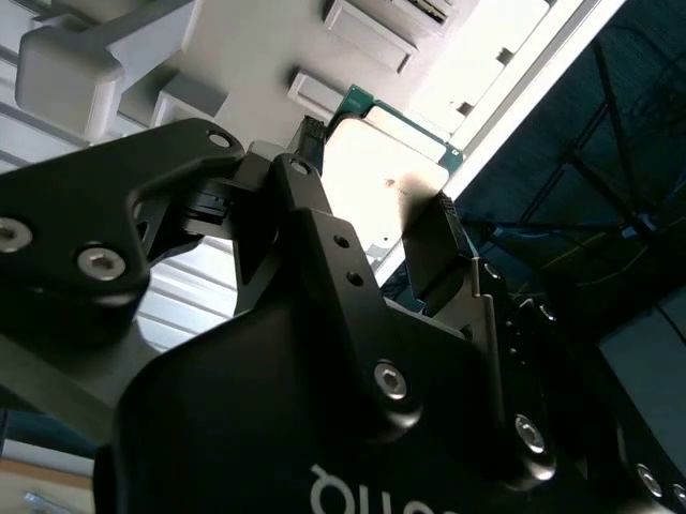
Next: the black linkage at [323, 246] or the spot at [664, 200], which is closer to the camera? Answer in a sentence. Out of the black linkage at [323, 246] and the spot at [664, 200], closest to the camera is the black linkage at [323, 246].
Report the depth difference of the spot at [683, 305] with respect to the spot at [466, 179]. Report lengths in centimetres. Answer in a sentence. Measured from the camera, the spot at [683, 305] sits behind the spot at [466, 179] by 72.4 cm.
Compute the depth of the spot at [267, 146] in camera coordinates. Report lengths in centimetres. Answer in a sentence. The camera sees the spot at [267, 146] at a depth of 12.6 cm.
whats closer to the camera the spot at [220, 81] or the spot at [366, 133]
Answer in a sentence. Of the spot at [220, 81] and the spot at [366, 133], nearest the camera position is the spot at [366, 133].
what depth is the spot at [279, 33] at
Report lengths in centimetres. Answer in a sentence. The distance from the camera to the spot at [279, 33] is 25.8 cm.
In the actual world, the black linkage at [323, 246] is how far from the spot at [366, 133], in centimetres? Answer in a sentence. Measured point to point, the black linkage at [323, 246] and the spot at [366, 133] are 6.5 cm apart.
